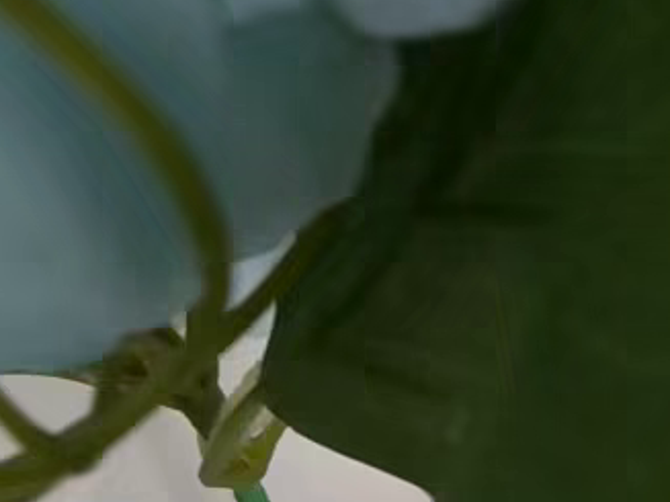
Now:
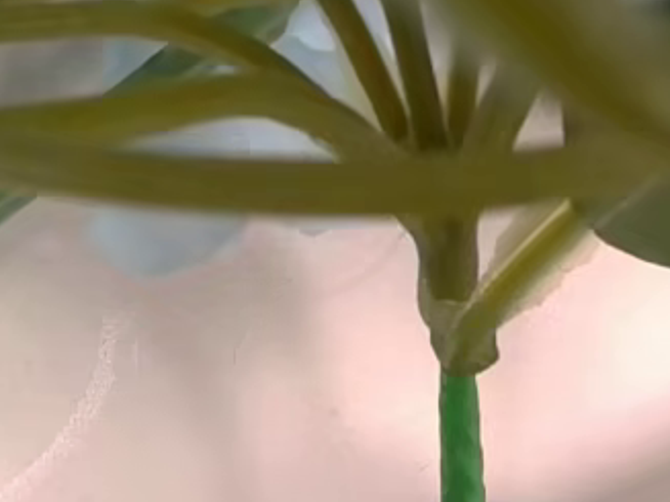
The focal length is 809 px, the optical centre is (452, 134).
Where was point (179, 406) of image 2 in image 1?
[168, 470]
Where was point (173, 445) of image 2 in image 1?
out of view
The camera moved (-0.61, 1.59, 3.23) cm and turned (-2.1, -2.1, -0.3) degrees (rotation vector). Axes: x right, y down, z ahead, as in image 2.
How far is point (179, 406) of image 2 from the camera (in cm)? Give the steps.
Match in image 1: (168, 470)
Lens distortion: small
Corrected for the turn = (168, 470) rotated by (2.1, 2.1, 0.3) degrees = (203, 431)
Parallax in y = 431 − 406 = 25 px
Pixels from centre = 431 − 134 = 297 px
Depth = (focal length × move down − pixels from centre × move ahead) / parallax = (809 × 1.59 − 297 × 3.23) / 25 = (1286.31 − 959.31) / 25 = 327 / 25 = 13.1 cm
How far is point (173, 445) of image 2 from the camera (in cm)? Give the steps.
Match in image 1: out of view, so can't triangulate
Depth by eye ≈ 13.1 cm
